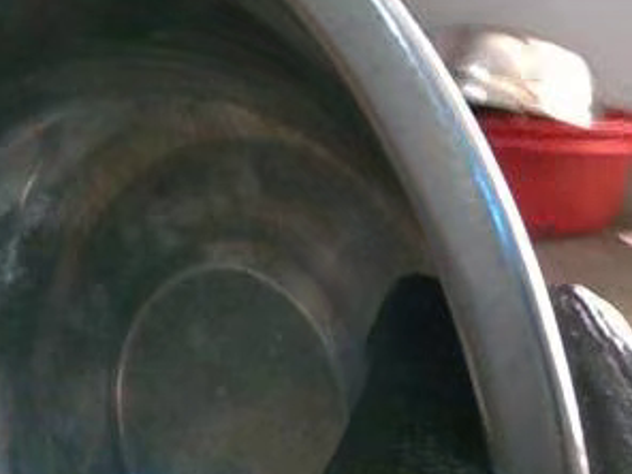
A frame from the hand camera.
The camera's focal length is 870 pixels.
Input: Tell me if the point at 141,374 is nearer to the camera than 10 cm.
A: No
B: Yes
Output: A
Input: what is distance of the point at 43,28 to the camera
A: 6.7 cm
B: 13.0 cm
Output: B
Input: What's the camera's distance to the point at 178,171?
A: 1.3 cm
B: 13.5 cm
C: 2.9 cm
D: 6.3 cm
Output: B
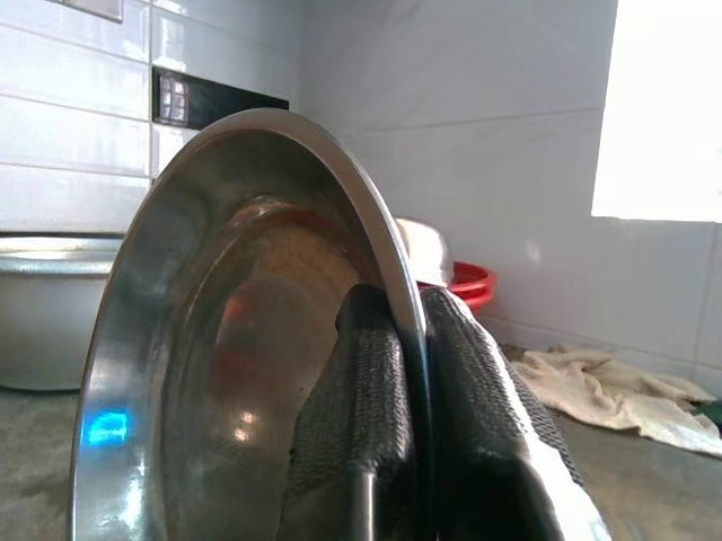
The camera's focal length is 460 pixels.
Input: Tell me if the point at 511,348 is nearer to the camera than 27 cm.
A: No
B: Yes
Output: A
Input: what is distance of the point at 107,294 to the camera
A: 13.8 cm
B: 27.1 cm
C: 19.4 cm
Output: C
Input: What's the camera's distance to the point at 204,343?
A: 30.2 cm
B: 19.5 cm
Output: B
